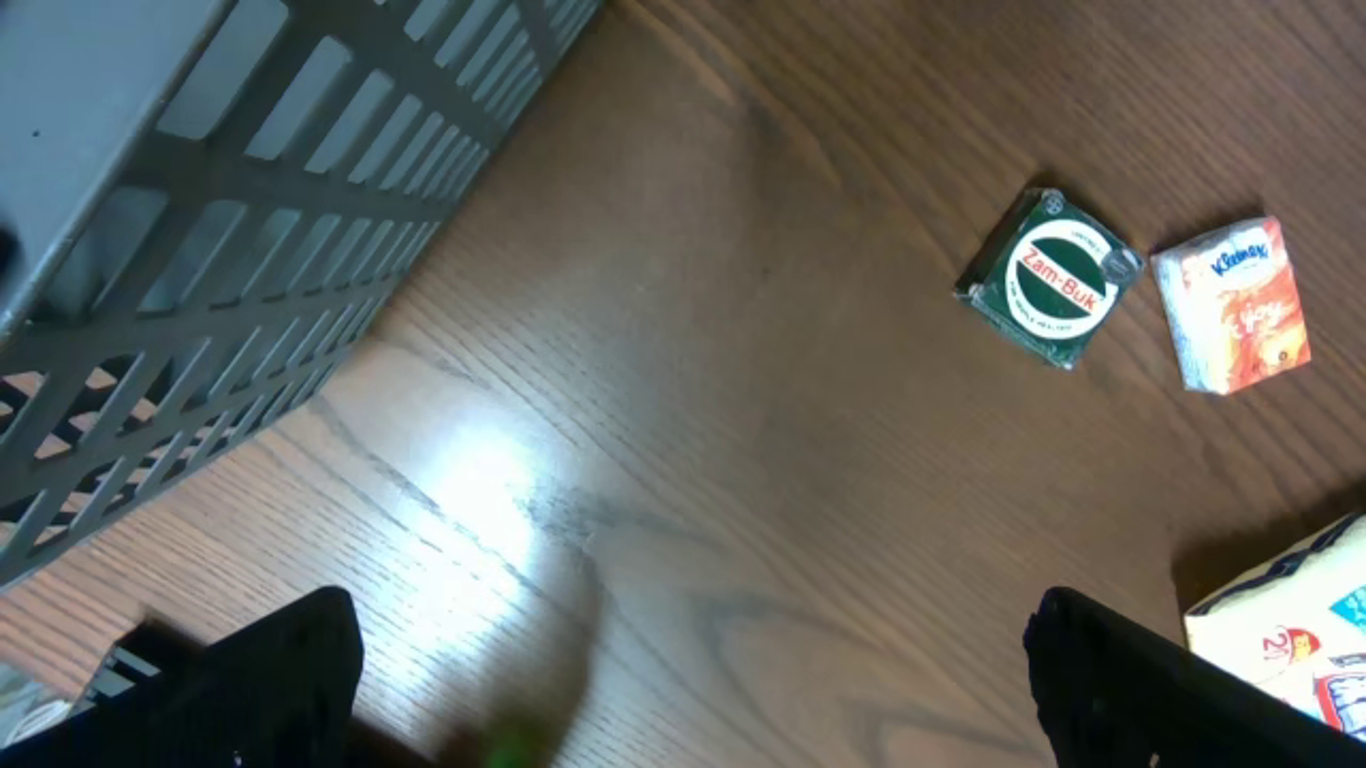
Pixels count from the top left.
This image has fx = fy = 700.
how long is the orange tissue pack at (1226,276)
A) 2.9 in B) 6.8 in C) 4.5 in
A
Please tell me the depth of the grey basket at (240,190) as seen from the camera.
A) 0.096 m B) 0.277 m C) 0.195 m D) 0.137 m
D
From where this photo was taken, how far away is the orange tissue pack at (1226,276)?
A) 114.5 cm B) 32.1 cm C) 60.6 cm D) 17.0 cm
B
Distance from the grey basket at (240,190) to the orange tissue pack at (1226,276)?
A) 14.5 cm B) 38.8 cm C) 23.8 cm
B
